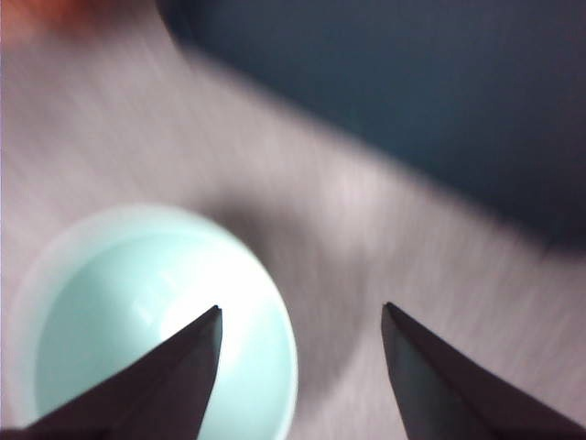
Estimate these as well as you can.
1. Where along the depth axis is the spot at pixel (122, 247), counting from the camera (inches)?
7.5 in
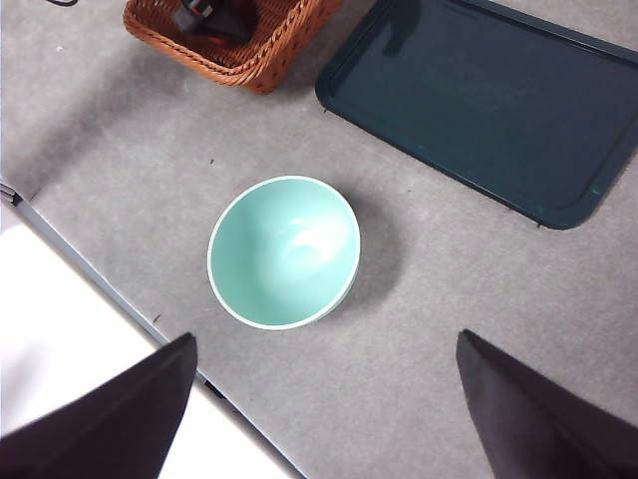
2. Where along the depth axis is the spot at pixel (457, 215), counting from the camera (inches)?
14.3 in
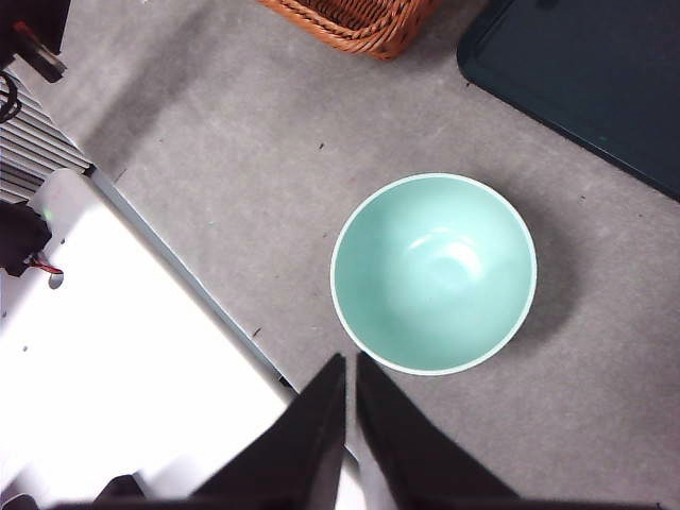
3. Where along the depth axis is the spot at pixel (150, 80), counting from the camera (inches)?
19.0 in
